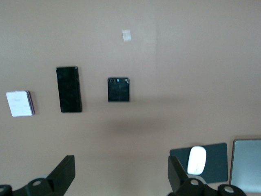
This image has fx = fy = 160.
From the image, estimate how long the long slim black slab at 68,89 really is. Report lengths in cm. 16
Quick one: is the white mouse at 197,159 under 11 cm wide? yes
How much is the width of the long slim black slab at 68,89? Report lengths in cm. 8
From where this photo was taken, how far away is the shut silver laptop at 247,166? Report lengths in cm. 57
